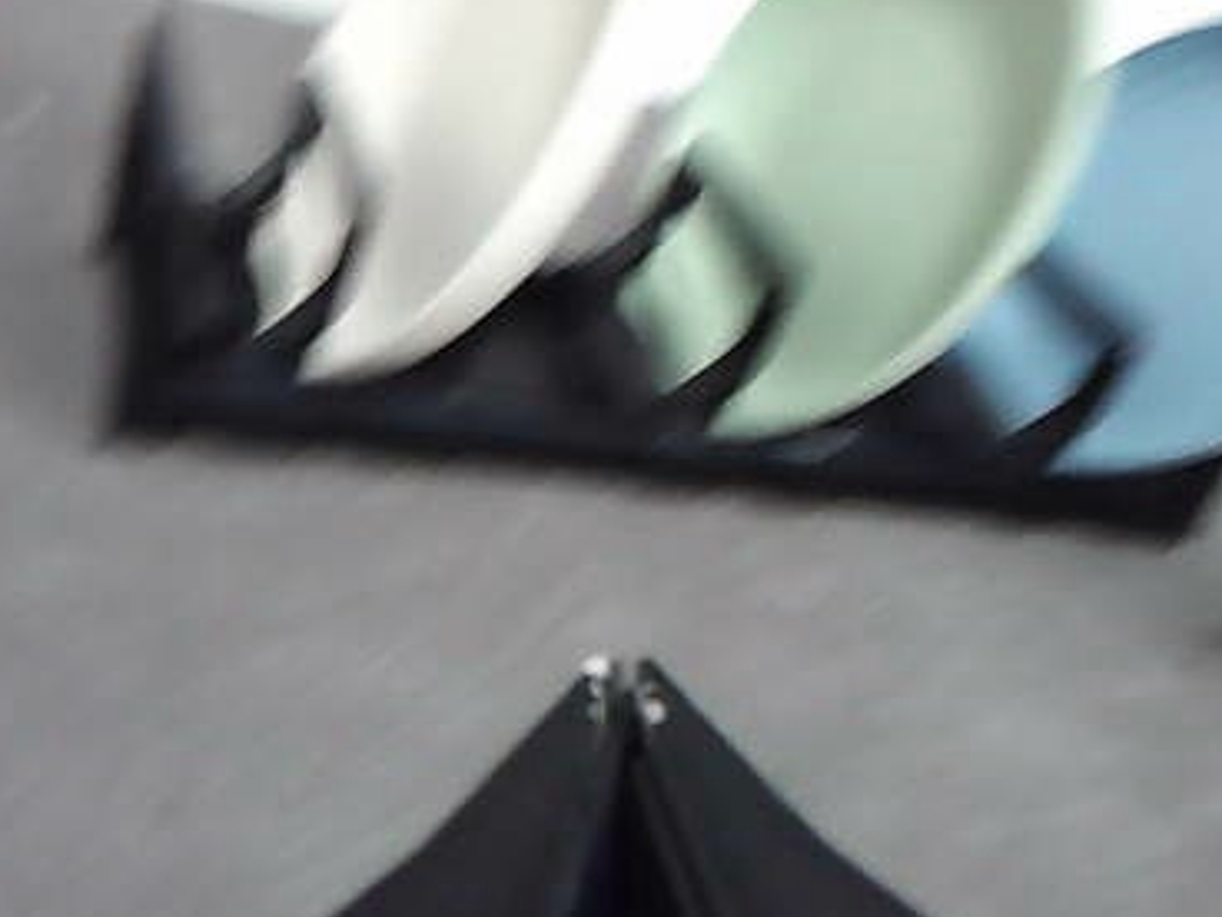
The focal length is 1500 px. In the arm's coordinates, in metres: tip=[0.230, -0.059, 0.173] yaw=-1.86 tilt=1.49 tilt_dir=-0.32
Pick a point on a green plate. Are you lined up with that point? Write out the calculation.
Green plate: at (898, 144)
Spot straight below the gripper: below the picture
Gap right in the picture ≈ 0.109 m
Gap up in the picture ≈ 0.408 m
Picture right, in the arm's axes = (cos(yaw), sin(yaw)) = (cos(-1.86), sin(-1.86)) = (-0.285, -0.958)
Picture up, in the arm's axes = (-sin(yaw), cos(yaw)) = (0.958, -0.285)
Move = gap right × picture right + gap up × picture up = 0.109 × (-0.285, -0.958) + 0.408 × (0.958, -0.285) = (0.360, -0.221) m
Goal = tip + move = (0.230, -0.059) + (0.360, -0.221) = (0.590, -0.280) m
Length of the move = √(0.360² + (-0.221)²) = 0.422 m
Lined up (within 0.02 m)? 0.422 ≥ 0.02, so no
